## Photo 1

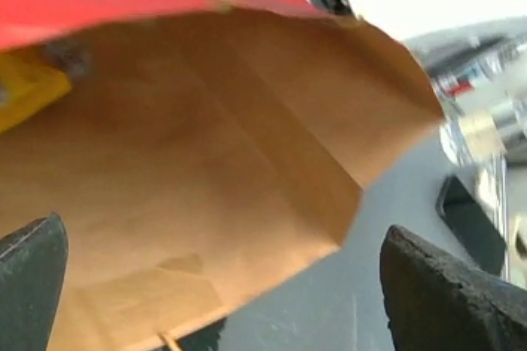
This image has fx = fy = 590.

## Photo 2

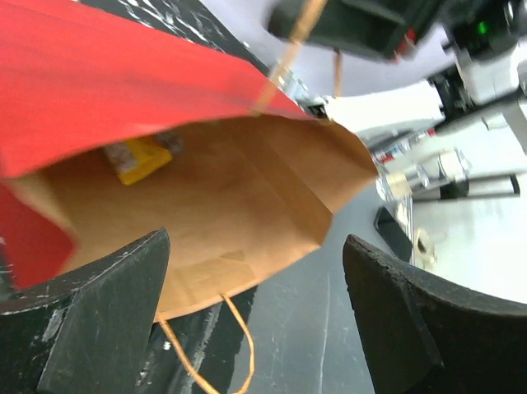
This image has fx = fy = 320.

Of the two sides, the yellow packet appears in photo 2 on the left.
